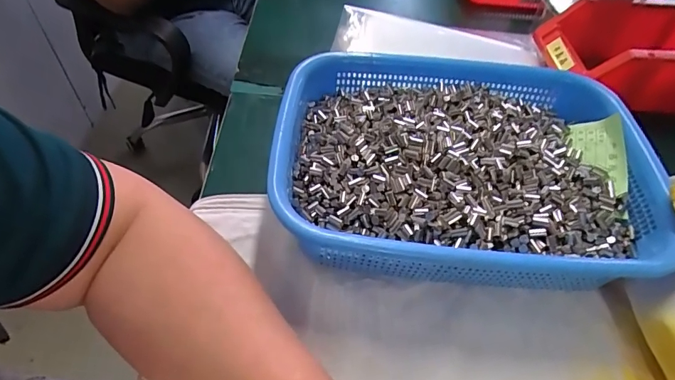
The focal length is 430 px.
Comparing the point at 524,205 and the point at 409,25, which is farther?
the point at 409,25

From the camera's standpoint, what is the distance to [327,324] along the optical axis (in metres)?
0.303

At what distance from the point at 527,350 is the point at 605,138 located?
0.190 metres

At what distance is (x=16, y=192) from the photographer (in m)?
0.200

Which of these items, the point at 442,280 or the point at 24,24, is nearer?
the point at 442,280

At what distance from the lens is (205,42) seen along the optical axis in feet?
3.079

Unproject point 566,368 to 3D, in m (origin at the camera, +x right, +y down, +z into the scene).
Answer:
(0.153, 0.119, 0.297)

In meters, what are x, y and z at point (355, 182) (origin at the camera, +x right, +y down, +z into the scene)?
(0.013, -0.006, 0.321)

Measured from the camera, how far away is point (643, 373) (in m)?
0.299

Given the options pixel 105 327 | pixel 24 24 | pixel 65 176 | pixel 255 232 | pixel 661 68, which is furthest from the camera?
pixel 24 24

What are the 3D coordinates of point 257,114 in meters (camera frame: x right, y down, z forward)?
(-0.084, -0.079, 0.441)

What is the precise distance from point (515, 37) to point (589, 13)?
8.1cm

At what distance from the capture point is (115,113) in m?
1.195

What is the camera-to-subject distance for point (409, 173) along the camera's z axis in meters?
0.325

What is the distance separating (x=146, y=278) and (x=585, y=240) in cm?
29.3

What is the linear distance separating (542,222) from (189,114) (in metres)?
1.245

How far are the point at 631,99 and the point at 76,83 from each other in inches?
51.44

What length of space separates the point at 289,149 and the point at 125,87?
96.8 cm

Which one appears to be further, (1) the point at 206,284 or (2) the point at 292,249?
(2) the point at 292,249

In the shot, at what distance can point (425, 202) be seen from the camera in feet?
1.028

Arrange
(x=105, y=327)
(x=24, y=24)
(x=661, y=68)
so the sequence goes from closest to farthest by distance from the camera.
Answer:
(x=105, y=327) < (x=661, y=68) < (x=24, y=24)

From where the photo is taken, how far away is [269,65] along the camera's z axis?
48.1 centimetres

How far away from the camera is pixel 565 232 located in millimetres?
306
